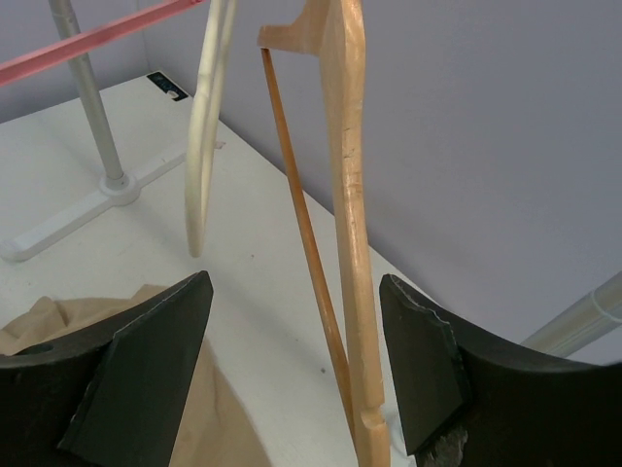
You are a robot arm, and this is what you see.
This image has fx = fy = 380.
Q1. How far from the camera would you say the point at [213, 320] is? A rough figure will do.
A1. The camera is 54 cm from the point at [213, 320].

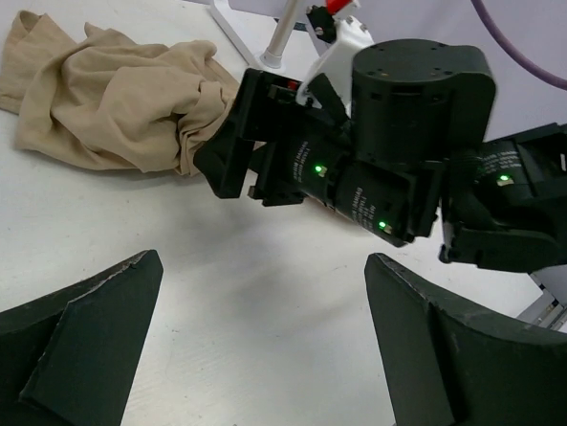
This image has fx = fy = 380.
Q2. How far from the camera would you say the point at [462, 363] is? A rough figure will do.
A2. The camera is 7 cm from the point at [462, 363].

